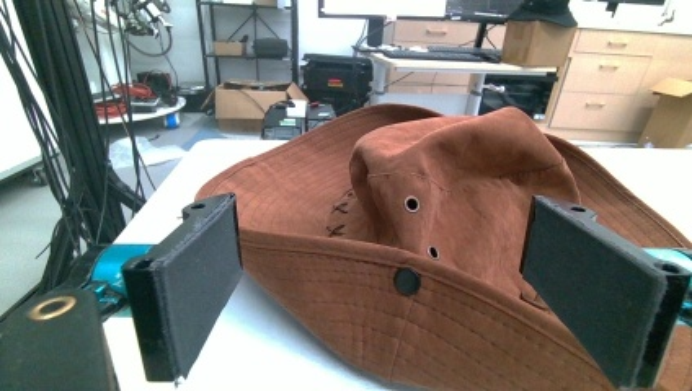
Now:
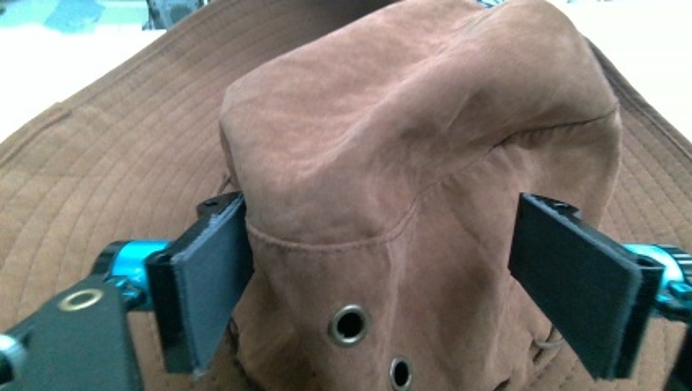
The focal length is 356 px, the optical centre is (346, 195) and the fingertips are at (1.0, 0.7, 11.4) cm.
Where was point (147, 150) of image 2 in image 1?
[289, 189]
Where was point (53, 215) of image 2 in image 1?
[244, 206]
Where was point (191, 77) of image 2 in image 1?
[317, 157]
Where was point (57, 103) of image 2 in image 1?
[250, 157]
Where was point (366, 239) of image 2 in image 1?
[421, 175]
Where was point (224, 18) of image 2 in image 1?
[342, 127]
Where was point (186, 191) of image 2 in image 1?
[310, 212]
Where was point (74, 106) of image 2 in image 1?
[257, 160]
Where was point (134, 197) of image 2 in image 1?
[283, 208]
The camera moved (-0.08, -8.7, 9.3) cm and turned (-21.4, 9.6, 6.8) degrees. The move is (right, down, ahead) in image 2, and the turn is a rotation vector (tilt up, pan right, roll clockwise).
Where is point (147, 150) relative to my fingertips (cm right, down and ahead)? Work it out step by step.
Match in image 1: (289, 189)
Lens distortion: small
With the camera's turn undone = (289, 189) rotated by (21.4, -9.6, -6.8) degrees = (209, 57)
Shift in y = 57 - 150 = -93 px
Pixels from centre = 57 - 195 = -138 px
Depth = (focal length * move down - pixels from centre * move ahead) / shift = (356 * (-8.7) - (-138) * 9.3) / (-93) = (-3097.2 - (-1283.4)) / (-93) = -1813.8 / (-93) = 19.5 cm
Right of the camera = (x - centre x) * depth / focal length = (147 - 346) * 19.5 / 356 = -10.9 cm
Down from the camera = (y - centre y) * depth / focal length = (150 - 195) * 19.5 / 356 = -2.5 cm
From the fingertips = (right, down, depth) - fingertips = (-10.9, -2.5, 19.5) - (1.0, 0.7, 11.4) = (-11.9, -3.2, 8.1) cm
Between the fingers? no
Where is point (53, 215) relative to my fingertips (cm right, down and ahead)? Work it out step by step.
Match in image 1: (244, 206)
Lens distortion: small
With the camera's turn undone = (244, 206) rotated by (21.4, -9.6, -6.8) degrees = (161, 82)
Shift in y = 82 - 215 = -133 px
Pixels from centre = 82 - 195 = -113 px
Depth = (focal length * move down - pixels from centre * move ahead) / shift = (356 * (-8.7) - (-113) * 9.3) / (-133) = (-3097.2 - (-1050.9)) / (-133) = -2046.3 / (-133) = 15.4 cm
Right of the camera ~ -12.9 cm
Down from the camera ~ 0.9 cm
From the fingertips = (right, down, depth) - fingertips = (-12.9, 0.9, 15.4) - (1.0, 0.7, 11.4) = (-13.9, 0.2, 4.0) cm
Between the fingers? no
